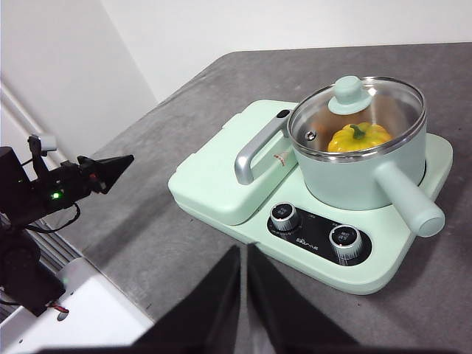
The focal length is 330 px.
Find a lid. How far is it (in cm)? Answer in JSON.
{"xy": [374, 114], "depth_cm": 40.0}
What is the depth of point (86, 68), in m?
1.391
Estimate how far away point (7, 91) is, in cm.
123.9
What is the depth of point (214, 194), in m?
0.466
